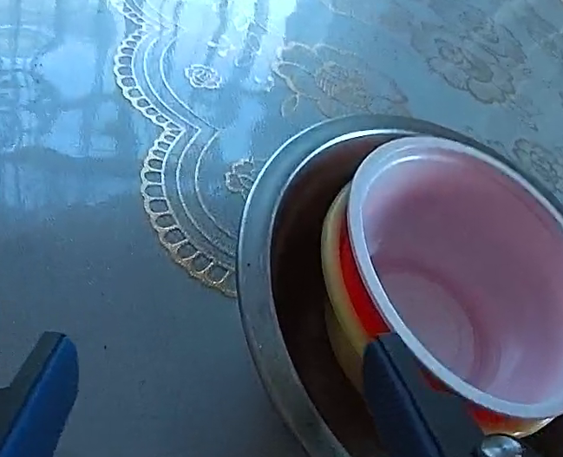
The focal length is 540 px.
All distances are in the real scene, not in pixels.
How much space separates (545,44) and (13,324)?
1.997 feet

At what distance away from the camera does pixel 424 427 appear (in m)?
0.086

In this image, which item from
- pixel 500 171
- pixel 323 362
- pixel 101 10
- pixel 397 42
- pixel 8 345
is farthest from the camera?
pixel 397 42

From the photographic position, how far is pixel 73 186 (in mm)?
203

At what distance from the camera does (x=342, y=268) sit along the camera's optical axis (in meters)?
0.157

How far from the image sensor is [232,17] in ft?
1.079

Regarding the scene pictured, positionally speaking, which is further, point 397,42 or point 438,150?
point 397,42

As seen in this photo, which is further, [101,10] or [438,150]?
[101,10]

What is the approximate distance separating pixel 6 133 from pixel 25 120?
12mm

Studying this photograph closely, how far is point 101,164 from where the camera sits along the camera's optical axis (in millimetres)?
216

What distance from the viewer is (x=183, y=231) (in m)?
0.210

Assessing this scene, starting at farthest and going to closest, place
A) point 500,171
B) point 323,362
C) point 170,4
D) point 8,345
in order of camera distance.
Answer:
point 170,4 → point 500,171 → point 323,362 → point 8,345

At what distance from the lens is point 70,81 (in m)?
0.240

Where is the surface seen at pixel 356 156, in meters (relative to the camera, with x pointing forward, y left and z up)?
(0.196, -0.028, 0.026)

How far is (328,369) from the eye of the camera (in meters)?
0.181

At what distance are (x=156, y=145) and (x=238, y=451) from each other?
138 millimetres

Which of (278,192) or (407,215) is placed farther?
(407,215)

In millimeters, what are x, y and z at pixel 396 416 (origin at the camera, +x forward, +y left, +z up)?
(96, -23, -36)

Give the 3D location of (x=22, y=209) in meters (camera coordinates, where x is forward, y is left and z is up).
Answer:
(0.188, 0.100, 0.007)

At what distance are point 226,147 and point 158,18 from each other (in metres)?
0.115

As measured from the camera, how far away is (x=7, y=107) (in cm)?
21.7

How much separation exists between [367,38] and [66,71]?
226 mm

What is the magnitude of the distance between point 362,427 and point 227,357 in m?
0.054
